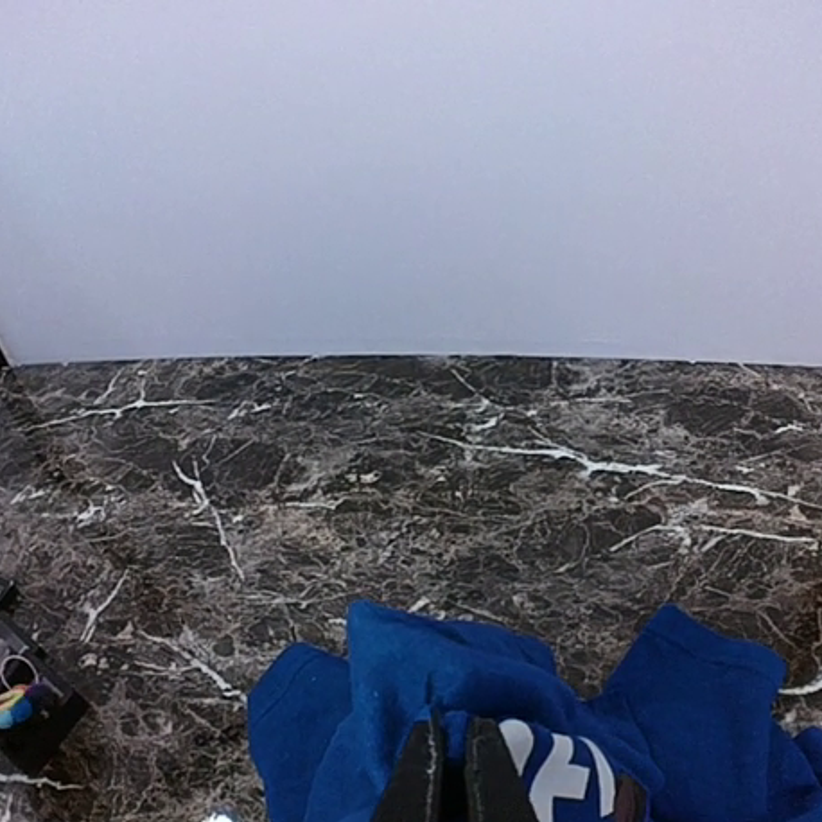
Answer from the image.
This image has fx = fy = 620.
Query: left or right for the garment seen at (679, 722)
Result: That's right.
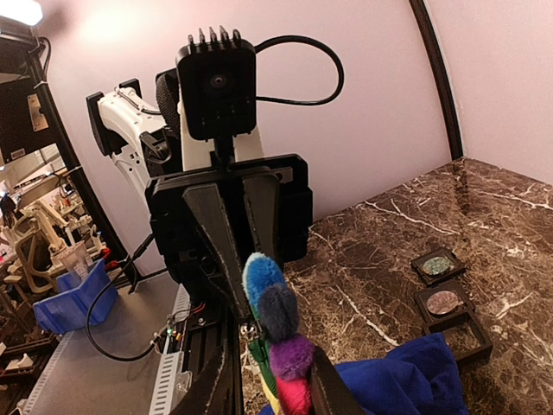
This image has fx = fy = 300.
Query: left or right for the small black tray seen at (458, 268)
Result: That's right.
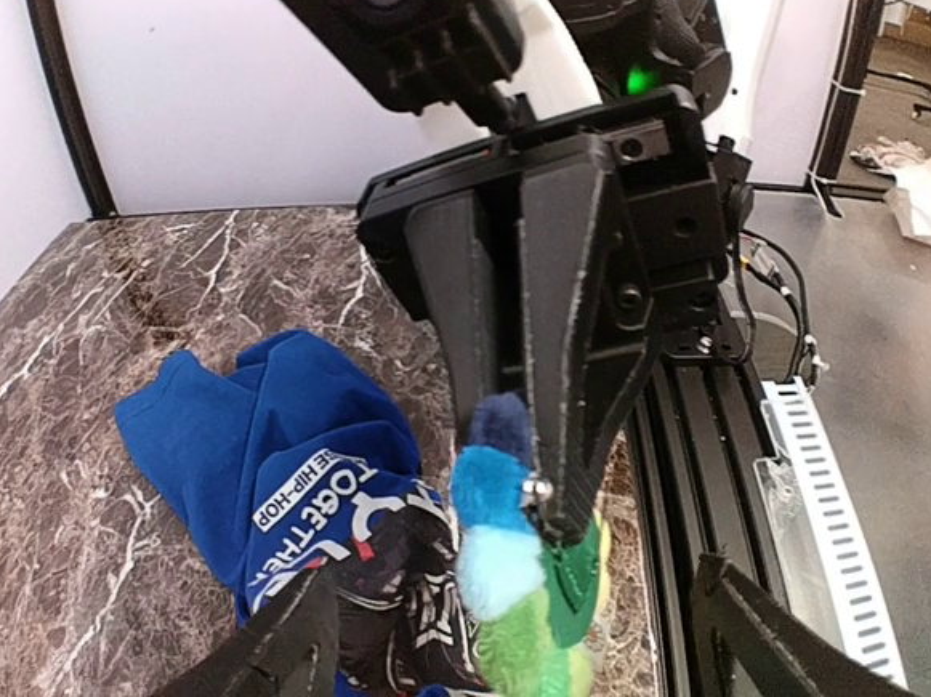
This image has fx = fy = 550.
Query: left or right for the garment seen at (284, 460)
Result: That's left.
